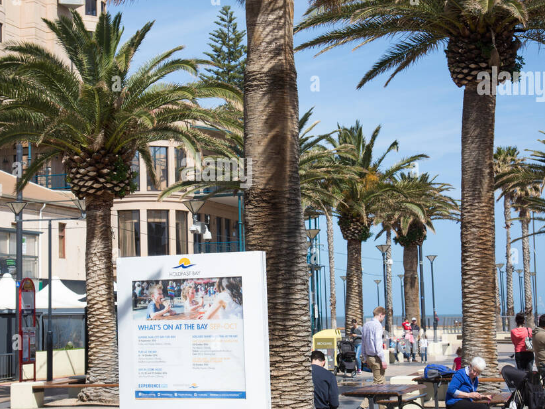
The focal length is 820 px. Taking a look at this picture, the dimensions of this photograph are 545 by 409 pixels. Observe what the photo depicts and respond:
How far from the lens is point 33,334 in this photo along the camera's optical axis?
87.3ft

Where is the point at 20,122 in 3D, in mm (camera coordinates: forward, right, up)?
(19268, -6020, 1962)

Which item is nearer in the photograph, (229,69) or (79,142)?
(79,142)

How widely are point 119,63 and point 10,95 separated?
3026 mm

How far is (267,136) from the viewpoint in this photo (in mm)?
9359

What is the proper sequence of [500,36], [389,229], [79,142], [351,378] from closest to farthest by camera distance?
[500,36] < [79,142] < [351,378] < [389,229]

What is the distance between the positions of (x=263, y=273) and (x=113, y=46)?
47.7 feet

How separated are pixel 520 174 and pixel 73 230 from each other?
82.9 ft

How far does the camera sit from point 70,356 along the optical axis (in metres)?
30.8

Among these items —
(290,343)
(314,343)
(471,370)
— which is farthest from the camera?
(314,343)

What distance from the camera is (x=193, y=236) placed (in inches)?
1805

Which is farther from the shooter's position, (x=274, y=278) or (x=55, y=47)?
(x=55, y=47)

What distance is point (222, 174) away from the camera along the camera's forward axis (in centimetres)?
3053

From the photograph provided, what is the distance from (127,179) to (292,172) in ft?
37.6

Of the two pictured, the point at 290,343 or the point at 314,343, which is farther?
the point at 314,343

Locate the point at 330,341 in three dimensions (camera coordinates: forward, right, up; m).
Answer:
(29.07, 2.03, -4.81)

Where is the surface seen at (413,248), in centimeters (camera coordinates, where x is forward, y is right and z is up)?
(4593, 774, -244)

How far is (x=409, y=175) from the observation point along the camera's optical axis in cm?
4447

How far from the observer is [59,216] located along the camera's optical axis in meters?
45.0

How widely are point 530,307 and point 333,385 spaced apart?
5093cm

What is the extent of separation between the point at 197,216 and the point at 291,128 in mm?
41589

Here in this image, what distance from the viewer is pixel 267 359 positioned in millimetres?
7089

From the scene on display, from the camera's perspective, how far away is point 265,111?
9442 millimetres
